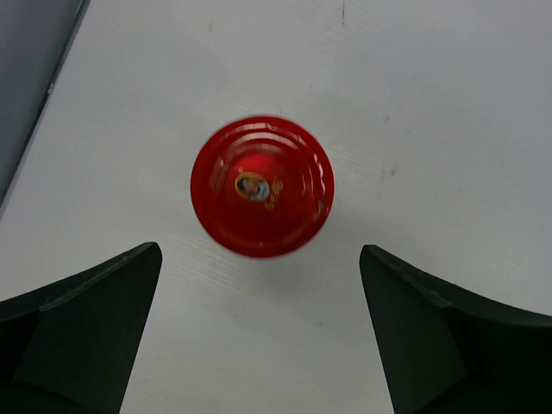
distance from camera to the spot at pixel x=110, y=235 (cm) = 29.2
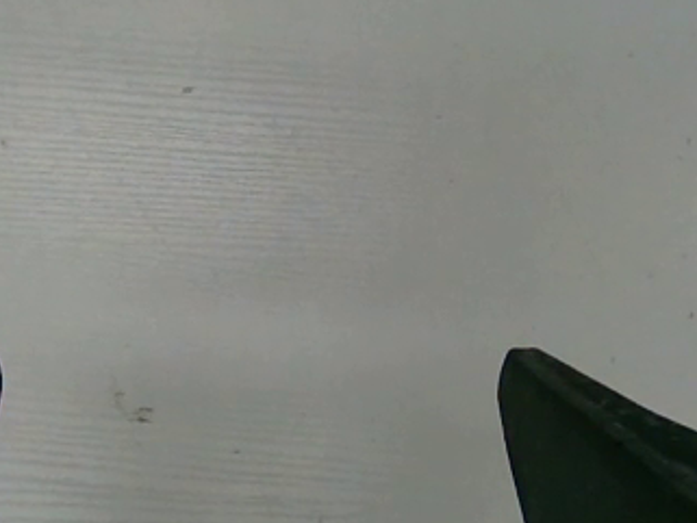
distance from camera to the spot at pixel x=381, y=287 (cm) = 34.6
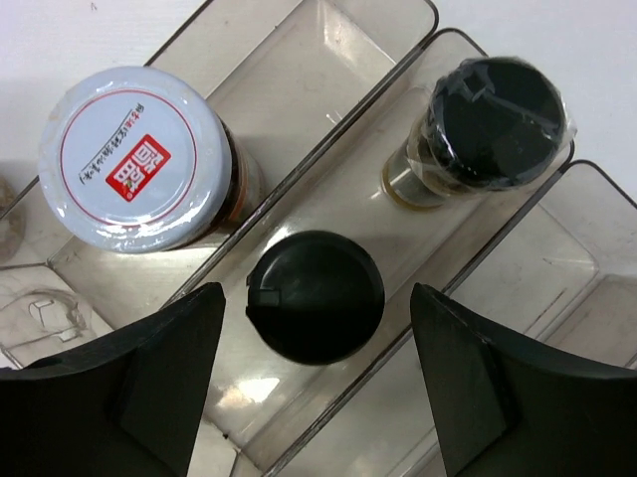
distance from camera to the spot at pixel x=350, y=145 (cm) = 22.0
